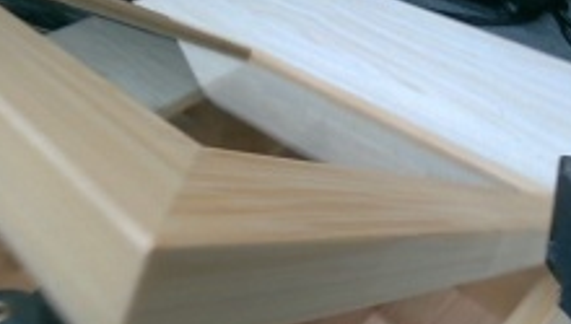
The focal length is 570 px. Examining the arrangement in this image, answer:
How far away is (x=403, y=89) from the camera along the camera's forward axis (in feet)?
1.481

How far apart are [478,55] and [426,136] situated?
0.777ft

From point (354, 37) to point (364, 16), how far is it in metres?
0.040

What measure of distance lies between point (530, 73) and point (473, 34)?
75 millimetres

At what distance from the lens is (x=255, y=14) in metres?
0.578

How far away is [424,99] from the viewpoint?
0.436 m

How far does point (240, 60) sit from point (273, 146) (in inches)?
2.58

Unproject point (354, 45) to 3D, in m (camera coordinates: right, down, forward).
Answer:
(0.064, -0.107, 0.511)

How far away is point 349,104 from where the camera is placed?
0.995ft

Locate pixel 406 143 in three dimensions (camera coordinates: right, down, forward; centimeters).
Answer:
(6.0, -0.9, 27.7)

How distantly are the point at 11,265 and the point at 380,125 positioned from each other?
0.202 m

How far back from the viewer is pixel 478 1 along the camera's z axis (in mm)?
1777

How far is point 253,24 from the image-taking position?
56.2 centimetres

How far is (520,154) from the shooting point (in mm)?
378

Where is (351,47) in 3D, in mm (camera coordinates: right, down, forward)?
(61, -104, 509)

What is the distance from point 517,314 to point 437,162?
8.4 cm

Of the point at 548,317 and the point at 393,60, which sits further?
the point at 393,60

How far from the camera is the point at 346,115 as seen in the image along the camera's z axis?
0.985 feet

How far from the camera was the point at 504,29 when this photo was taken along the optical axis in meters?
1.677
